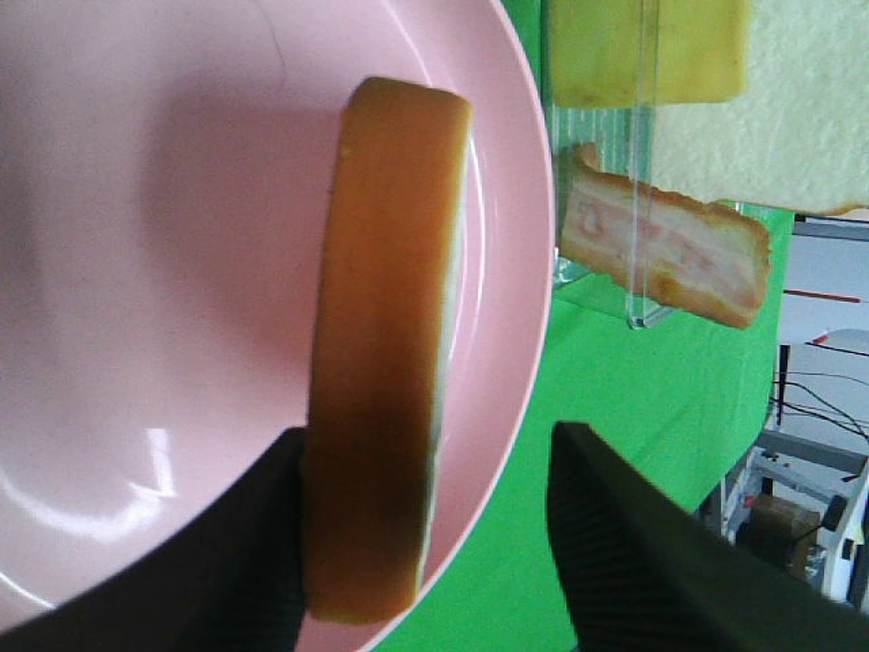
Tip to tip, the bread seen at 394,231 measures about 82mm.
